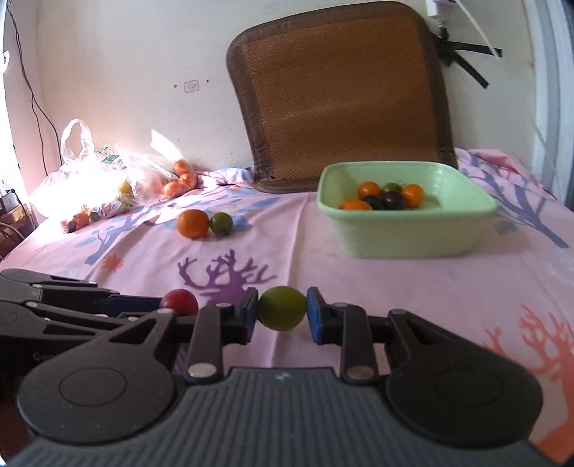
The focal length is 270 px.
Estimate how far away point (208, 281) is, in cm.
23.8
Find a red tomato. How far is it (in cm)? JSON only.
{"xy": [180, 300], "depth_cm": 15.1}
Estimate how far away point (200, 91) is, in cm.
47.3
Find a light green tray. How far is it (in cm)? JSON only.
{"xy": [449, 222], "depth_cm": 18.6}
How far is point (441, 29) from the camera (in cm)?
31.7
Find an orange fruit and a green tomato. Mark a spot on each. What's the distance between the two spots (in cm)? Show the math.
Orange fruit: at (192, 222), depth: about 29.7 cm
Green tomato: at (282, 307), depth: about 13.0 cm
Offset across the image: about 11.2 cm
Depth offset = 29.7 - 13.0 = 16.7 cm
Total distance = sqrt(offset across the image^2 + depth offset^2) = sqrt(11.2^2 + 16.7^2) = 20.1 cm
